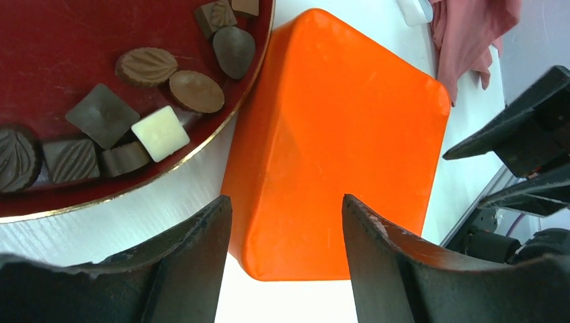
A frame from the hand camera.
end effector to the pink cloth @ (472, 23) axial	271 mm
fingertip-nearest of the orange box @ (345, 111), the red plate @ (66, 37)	the orange box
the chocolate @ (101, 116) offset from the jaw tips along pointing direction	44 mm
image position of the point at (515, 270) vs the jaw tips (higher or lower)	lower
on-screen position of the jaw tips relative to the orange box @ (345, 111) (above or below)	below
